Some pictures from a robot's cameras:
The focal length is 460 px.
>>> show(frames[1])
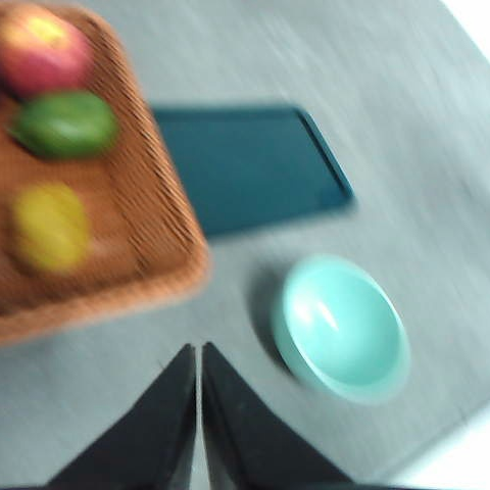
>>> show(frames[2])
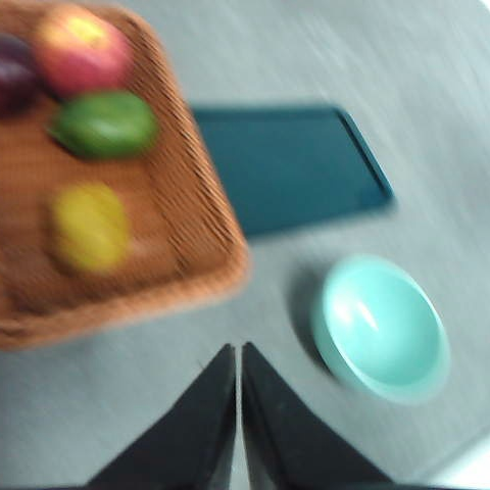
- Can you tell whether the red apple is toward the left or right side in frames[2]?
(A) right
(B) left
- (B)
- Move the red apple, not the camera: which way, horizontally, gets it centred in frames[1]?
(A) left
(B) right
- (B)
